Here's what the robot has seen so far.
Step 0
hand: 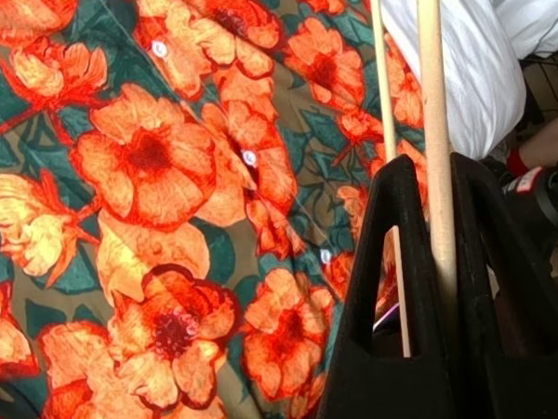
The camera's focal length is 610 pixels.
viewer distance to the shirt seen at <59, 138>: 41 cm.
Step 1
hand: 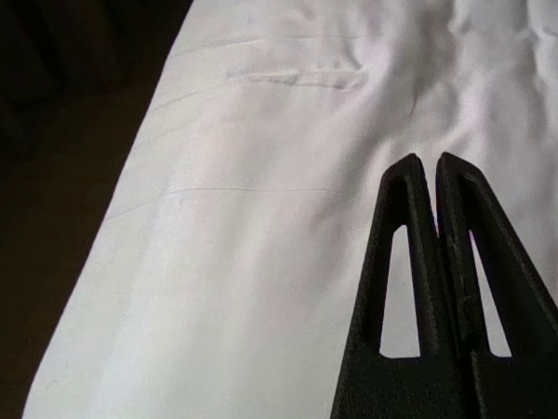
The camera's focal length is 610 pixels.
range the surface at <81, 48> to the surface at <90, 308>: 105 cm.
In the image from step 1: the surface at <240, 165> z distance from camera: 39 cm.
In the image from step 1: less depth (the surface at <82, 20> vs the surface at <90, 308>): The surface at <90, 308>.
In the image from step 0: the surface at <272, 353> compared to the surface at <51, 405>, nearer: The surface at <51, 405>.
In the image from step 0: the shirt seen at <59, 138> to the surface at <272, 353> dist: 22 cm.
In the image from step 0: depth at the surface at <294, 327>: 50 cm.
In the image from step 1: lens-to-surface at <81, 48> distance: 128 cm.
